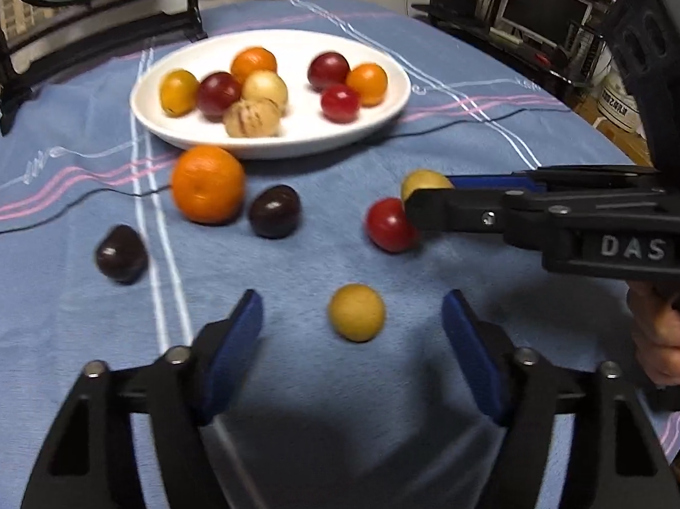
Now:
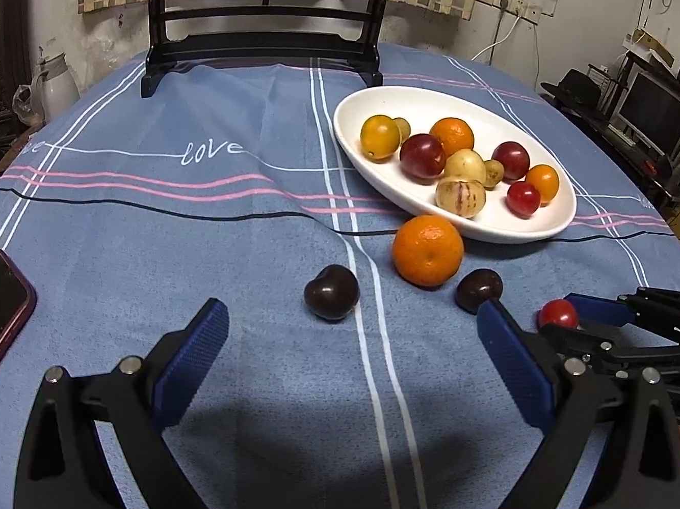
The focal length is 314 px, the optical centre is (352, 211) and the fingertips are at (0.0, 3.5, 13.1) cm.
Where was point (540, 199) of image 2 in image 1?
[361, 98]
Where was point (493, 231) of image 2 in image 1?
[289, 143]
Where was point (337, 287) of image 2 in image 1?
[118, 246]
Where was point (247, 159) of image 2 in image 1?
[67, 157]
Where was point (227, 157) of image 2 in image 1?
[52, 162]
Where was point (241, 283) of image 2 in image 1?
[63, 269]
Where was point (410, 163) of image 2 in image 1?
[204, 106]
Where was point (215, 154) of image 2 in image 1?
[45, 164]
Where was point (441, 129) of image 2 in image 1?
[238, 62]
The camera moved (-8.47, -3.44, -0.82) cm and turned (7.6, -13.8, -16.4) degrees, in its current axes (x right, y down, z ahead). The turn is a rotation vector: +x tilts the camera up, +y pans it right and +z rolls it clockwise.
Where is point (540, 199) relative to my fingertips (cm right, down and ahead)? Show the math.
Match in image 1: (361, 98)
Lens distortion: too large to triangulate
Estimated depth ≈ 26.4 cm
Right of the camera ≈ 18.2 cm
Down from the camera ≈ -1.2 cm
From the fingertips = (right, down, depth) - fingertips = (18.2, -1.2, 26.4) - (0.0, 3.5, 13.1) = (18.2, -4.7, 13.3) cm
Is that point where the fingertips would close? no
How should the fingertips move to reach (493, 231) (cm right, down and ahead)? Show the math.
Match in image 1: (289, 143)
Lens distortion: too large to triangulate
Estimated depth ≈ 19.0 cm
Right of the camera ≈ 9.2 cm
Down from the camera ≈ 1.3 cm
From the fingertips = (right, down, depth) - fingertips = (9.2, 1.3, 19.0) - (0.0, 3.5, 13.1) = (9.2, -2.2, 5.9) cm
Is that point where the fingertips would close? no
